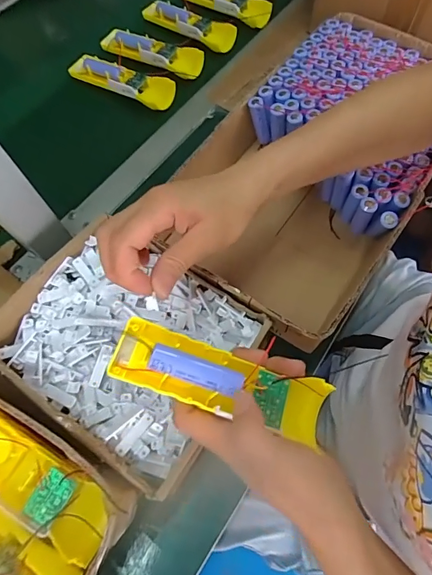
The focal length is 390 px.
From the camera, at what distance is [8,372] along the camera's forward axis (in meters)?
0.345

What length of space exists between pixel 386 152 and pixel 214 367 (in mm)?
242

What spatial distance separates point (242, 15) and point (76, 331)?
0.539 m

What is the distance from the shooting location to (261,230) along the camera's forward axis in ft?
1.497

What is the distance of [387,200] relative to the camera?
15.60 inches

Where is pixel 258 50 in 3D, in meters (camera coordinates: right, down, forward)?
(0.066, -0.362, 0.564)

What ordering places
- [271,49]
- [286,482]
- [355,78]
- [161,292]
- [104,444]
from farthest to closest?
[271,49], [355,78], [104,444], [161,292], [286,482]

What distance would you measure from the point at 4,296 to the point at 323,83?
441 millimetres

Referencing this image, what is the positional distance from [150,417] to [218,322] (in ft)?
0.324

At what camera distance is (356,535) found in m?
0.251

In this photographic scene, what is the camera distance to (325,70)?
1.502 feet

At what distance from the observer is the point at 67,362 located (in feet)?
1.216

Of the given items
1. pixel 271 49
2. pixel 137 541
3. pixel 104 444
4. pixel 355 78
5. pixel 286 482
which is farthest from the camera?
pixel 271 49

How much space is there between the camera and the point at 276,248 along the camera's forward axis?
0.452m

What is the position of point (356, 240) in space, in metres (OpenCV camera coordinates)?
(0.168, -0.058, 0.452)

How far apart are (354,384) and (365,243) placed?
0.545ft

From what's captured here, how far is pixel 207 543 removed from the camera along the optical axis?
1.214ft

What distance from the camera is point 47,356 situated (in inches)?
14.76

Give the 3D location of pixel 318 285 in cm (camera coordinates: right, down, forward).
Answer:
(11.7, -0.5, 43.8)

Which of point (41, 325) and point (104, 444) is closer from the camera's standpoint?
point (104, 444)

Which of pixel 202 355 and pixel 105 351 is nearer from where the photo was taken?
pixel 202 355

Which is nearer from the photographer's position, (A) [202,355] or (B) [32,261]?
(A) [202,355]

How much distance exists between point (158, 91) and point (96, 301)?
32.1cm
